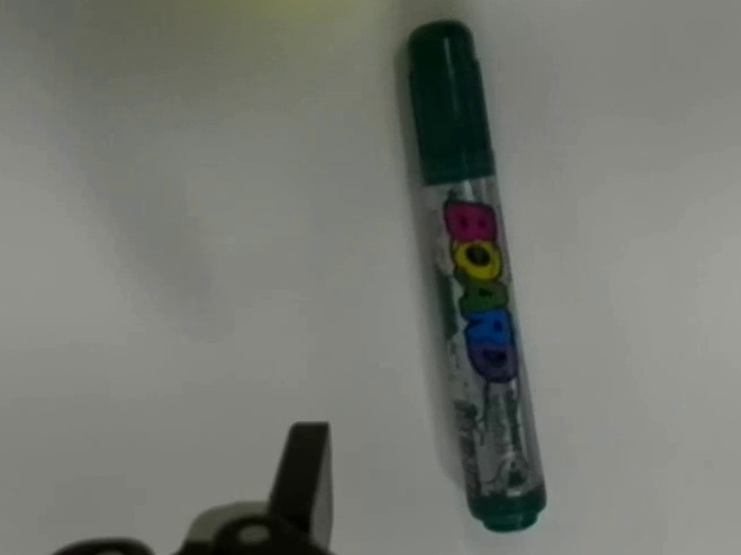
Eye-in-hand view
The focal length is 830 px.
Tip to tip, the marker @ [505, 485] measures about 12 centimeters.
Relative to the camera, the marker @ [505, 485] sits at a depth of 20 centimeters.
